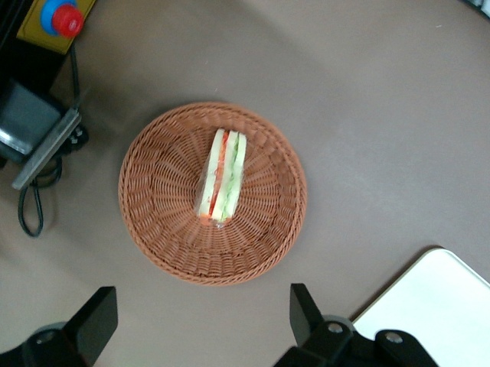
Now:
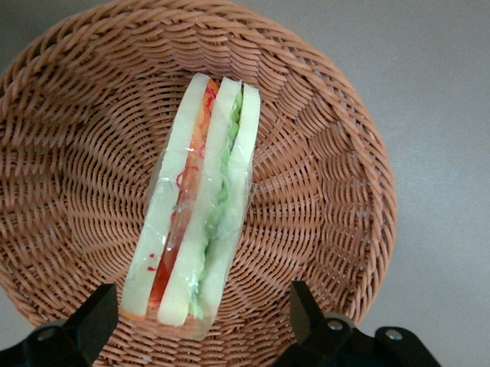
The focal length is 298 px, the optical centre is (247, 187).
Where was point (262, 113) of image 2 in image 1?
[247, 144]
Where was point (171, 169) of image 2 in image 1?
[212, 168]
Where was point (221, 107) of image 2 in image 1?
[230, 143]
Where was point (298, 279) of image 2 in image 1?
[270, 225]
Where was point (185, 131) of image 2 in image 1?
[216, 154]
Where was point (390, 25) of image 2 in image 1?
[303, 104]
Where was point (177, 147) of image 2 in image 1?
[213, 160]
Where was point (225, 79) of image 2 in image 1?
[231, 131]
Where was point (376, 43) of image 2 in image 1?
[298, 112]
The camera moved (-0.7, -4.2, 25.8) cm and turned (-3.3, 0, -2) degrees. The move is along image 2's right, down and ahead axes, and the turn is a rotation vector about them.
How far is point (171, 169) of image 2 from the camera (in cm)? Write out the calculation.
Match in image 1: (212, 168)
Lens distortion: small
Corrected for the turn = (212, 168) rotated by (3.3, 0, 2) degrees = (213, 149)
Parallax in x = 213 - 171 = 42 px
Pixels from centre = 213 - 247 = -34 px
Depth = (focal length · move right - pixels from centre · move ahead) / parallax = (298 · (-0.7) - (-34) · 25.8) / 42 = (-208.6 - (-877.2)) / 42 = 668.6 / 42 = 15.9 cm
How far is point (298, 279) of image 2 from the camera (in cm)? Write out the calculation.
Match in image 1: (270, 225)
Lens distortion: small
Corrected for the turn = (270, 225) rotated by (3.3, 0, 2) degrees = (269, 208)
Parallax in y = 208 - 279 = -71 px
Pixels from centre = 208 - 187 = 21 px
Depth = (focal length · move down - pixels from centre · move ahead) / parallax = (298 · (-4.2) - 21 · 25.8) / (-71) = (-1251.6 - 541.8) / (-71) = -1793.4 / (-71) = 25.3 cm
